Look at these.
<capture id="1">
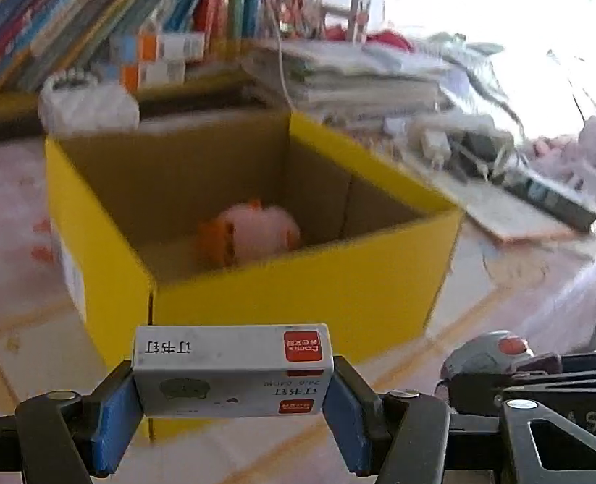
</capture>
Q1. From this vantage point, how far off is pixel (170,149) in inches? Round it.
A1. about 18 inches

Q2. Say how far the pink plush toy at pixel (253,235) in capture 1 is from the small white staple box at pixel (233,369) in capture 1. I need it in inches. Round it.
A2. about 13 inches

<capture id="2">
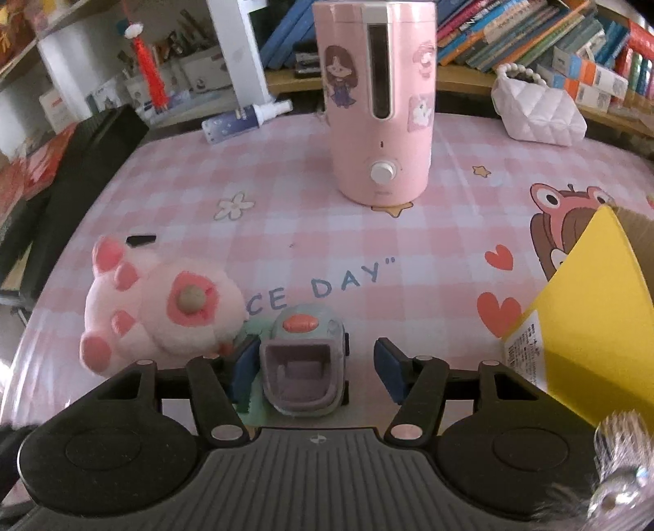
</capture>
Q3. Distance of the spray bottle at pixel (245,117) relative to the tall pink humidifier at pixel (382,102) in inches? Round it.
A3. about 9 inches

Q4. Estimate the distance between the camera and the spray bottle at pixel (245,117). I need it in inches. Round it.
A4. about 14 inches

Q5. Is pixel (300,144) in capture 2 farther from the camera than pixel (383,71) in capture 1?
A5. no

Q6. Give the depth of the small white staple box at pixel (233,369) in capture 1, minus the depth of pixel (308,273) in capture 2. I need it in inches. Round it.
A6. -4 inches

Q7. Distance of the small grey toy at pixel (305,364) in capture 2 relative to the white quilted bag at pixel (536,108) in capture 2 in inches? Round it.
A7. about 15 inches

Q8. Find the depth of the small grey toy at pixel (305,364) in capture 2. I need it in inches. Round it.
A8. about 6 inches

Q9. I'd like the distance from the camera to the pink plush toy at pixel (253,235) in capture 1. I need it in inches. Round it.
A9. about 18 inches

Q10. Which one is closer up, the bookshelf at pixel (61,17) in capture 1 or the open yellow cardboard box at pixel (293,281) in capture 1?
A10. the open yellow cardboard box

